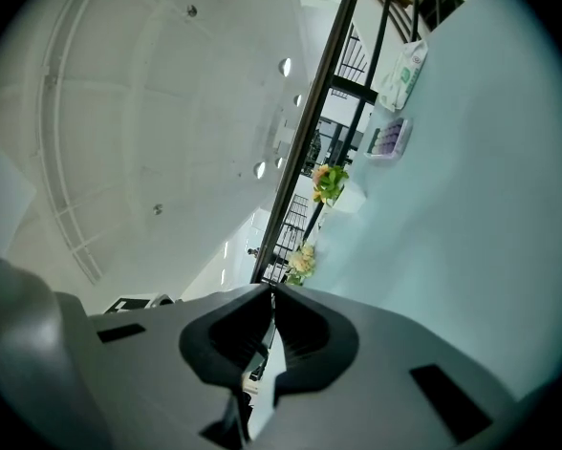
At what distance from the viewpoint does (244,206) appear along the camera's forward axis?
5.020m

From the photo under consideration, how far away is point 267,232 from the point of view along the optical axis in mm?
879

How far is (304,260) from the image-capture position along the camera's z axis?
0.554 metres

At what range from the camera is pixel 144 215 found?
2.103 m

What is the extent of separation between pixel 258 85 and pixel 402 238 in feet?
17.717

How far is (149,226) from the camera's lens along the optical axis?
2.243 meters

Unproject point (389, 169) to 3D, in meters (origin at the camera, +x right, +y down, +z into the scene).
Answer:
(0.230, -0.113, 0.252)

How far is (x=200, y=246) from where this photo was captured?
3373 millimetres

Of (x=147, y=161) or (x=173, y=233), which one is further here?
(x=173, y=233)

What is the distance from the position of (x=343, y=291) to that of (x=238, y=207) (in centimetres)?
481.2

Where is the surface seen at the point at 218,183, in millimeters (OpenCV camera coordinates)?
(-1819, -1183, 3876)

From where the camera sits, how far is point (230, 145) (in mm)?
3764

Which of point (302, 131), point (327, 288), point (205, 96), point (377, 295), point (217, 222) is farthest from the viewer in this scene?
point (217, 222)

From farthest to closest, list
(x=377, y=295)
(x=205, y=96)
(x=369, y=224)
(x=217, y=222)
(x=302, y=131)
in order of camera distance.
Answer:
(x=217, y=222)
(x=205, y=96)
(x=302, y=131)
(x=369, y=224)
(x=377, y=295)

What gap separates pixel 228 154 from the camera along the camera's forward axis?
12.563ft

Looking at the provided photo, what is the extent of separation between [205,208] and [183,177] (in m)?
1.098

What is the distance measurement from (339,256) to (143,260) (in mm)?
3157

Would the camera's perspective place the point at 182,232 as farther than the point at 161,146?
Yes

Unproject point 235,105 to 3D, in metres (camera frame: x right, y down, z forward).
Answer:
(-1.238, -3.277, 3.122)

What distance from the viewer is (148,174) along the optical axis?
6.427 ft

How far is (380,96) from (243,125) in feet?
15.480

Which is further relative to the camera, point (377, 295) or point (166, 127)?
point (166, 127)

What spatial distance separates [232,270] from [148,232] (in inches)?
184.77
